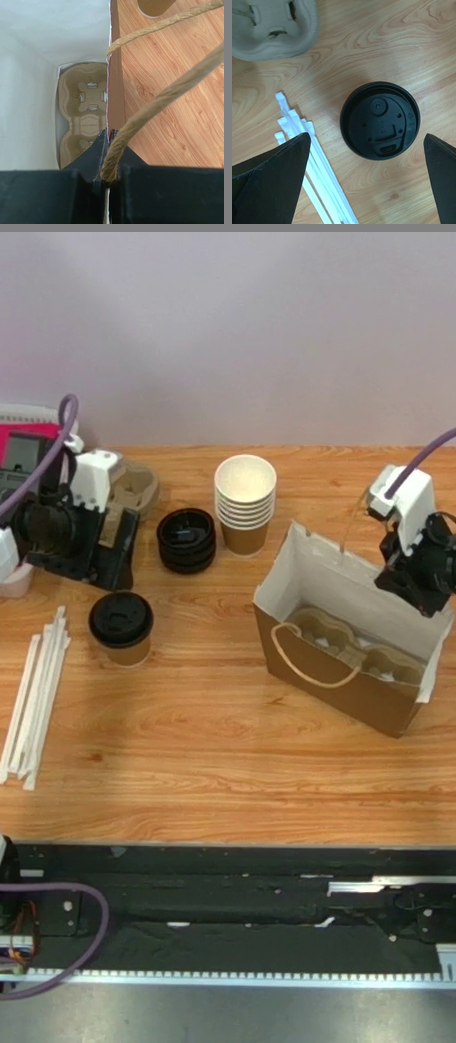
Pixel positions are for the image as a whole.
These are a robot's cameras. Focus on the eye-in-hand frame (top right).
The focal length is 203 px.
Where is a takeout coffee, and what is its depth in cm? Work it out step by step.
Position in the image: (380, 120)
Endpoints: (377, 160), (382, 81)
Span in the image = sqrt((382 - 377)**2 + (160 - 81)**2) = 79 px
Real span ~ 8.3 cm
Depth = focal length * real span / span in the image = 203 * 8.3 / 79 = 21.3 cm
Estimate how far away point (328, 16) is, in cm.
27.1
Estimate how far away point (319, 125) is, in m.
0.308
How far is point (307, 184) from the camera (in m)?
0.328
